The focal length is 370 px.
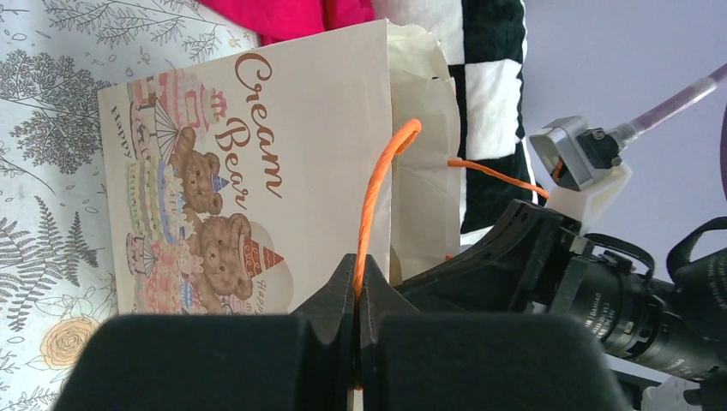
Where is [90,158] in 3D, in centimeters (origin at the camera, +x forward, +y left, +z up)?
(30.2, 22.8, 4.2)

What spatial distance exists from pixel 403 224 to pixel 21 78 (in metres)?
0.298

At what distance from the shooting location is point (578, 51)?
0.704 meters

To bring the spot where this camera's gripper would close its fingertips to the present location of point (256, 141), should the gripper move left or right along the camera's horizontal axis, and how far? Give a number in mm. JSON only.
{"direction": "left", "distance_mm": 60}

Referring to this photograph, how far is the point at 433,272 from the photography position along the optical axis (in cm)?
24.5

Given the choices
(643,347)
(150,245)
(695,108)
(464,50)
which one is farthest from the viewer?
(695,108)

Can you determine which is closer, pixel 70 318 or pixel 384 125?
pixel 384 125

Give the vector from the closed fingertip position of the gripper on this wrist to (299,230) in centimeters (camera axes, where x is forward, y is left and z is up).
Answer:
(5.3, 3.4, 0.7)

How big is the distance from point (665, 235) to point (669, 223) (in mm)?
23

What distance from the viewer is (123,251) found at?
0.991ft

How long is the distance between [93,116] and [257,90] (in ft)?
0.627

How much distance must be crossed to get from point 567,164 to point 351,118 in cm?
13.2

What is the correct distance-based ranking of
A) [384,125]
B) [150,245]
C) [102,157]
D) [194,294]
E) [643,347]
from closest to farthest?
[384,125] → [643,347] → [194,294] → [150,245] → [102,157]

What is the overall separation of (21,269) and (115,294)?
0.233 ft

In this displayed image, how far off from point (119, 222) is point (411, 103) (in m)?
0.252

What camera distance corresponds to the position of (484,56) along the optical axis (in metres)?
0.556

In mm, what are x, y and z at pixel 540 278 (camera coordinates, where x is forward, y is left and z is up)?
(218, -104, -41)

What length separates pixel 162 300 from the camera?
28.1 cm

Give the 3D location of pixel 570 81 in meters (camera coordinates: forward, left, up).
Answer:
(0.717, -0.402, 0.251)

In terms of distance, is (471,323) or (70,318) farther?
(70,318)

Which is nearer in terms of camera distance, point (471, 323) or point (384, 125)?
point (471, 323)

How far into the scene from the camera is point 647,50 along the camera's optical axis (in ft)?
2.136

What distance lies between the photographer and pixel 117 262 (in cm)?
31.0

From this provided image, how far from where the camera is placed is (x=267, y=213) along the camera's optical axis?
21.4 cm

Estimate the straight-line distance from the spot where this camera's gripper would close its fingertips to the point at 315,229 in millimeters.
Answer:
54

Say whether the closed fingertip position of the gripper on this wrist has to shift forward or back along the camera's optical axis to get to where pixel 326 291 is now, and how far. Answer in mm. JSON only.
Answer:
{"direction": "back", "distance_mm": 50}

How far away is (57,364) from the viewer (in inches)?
11.42
